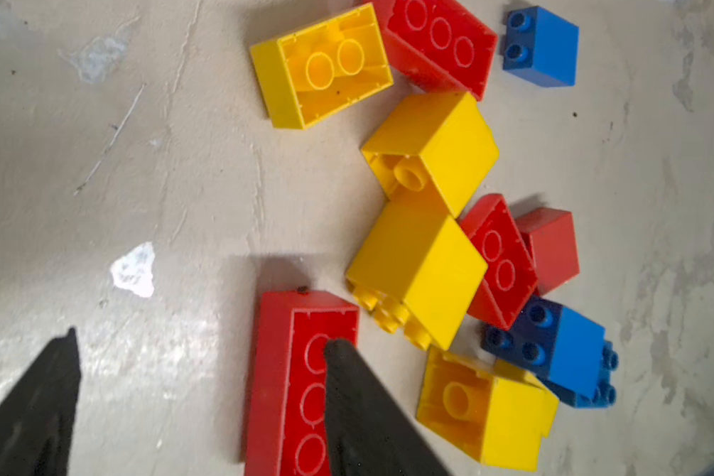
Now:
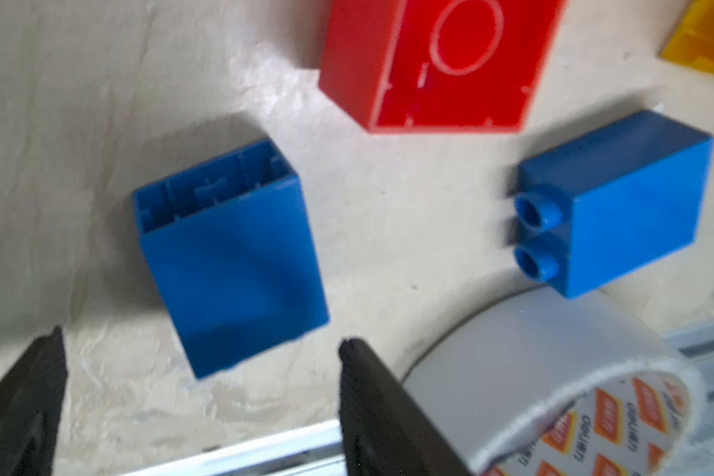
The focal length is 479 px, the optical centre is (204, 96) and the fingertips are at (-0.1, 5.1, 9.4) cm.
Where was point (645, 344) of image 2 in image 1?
out of view
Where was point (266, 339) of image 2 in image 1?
out of view
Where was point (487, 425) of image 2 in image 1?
out of view
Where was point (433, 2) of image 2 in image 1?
[294, 439]
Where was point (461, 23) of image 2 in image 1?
[307, 450]
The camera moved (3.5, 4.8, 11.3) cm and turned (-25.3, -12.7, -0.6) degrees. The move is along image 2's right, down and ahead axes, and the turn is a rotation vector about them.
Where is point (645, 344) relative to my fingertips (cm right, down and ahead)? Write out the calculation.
In image 1: out of view, so can't triangulate
Depth by eye ≈ 12.6 cm
Right of the camera ≈ 11.7 cm
Down from the camera ≈ 6.1 cm
From the fingertips = (right, down, depth) − fingertips = (11.7, 6.1, 12.6) − (-0.1, 5.1, 9.4) = (11.8, 1.0, 3.2) cm
Would the fingertips close on that exact spot? no
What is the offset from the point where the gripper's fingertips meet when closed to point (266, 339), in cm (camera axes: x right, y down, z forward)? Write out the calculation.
In image 1: out of view, so can't triangulate
Depth by eye ≈ 10.1 cm
Right of the camera ≈ 1.3 cm
Down from the camera ≈ 4.8 cm
From the fingertips = (right, down, depth) − fingertips = (1.3, 4.8, 10.1) − (-0.1, 5.1, 9.4) = (1.4, -0.3, 0.7) cm
Would the fingertips close on that exact spot? maybe
